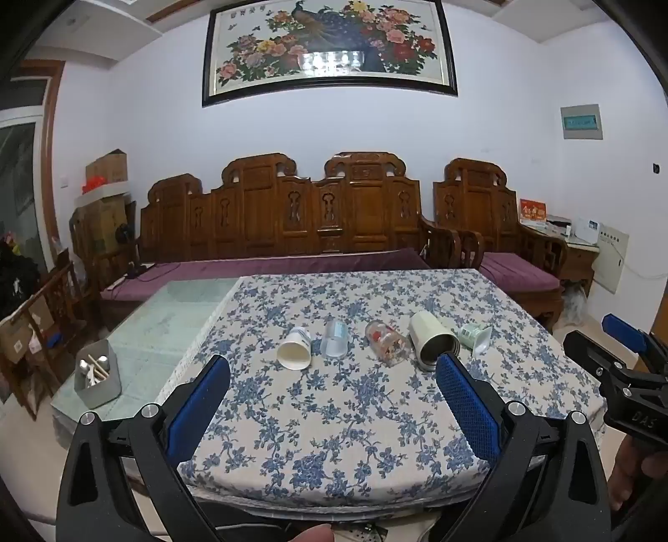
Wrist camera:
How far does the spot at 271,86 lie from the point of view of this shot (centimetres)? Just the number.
133.4
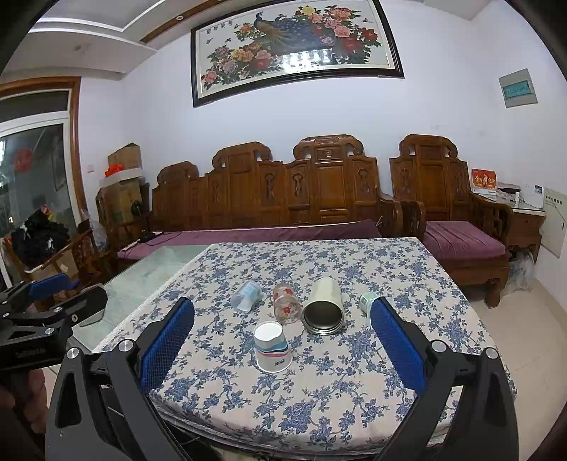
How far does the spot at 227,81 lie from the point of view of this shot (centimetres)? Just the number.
149.9
